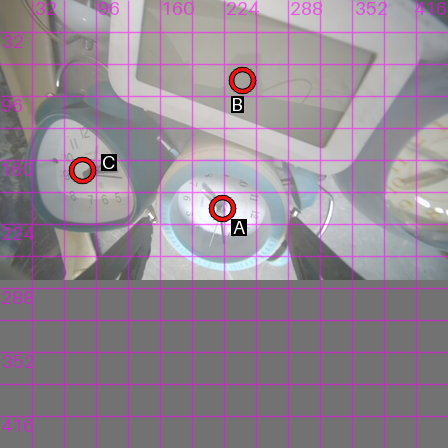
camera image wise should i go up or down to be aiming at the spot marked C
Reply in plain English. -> Shift up.
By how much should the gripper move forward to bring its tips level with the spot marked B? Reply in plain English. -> Still 2.1 cm.
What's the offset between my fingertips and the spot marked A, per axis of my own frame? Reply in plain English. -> You'd move 0.1 cm right, 0.3 cm up and 1.0 cm forward.
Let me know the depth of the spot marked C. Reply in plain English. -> 11.1 cm, roughly.
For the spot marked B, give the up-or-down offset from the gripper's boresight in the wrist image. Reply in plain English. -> Around 7.6 cm up, I think.
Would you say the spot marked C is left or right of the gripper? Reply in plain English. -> Left, that's it.
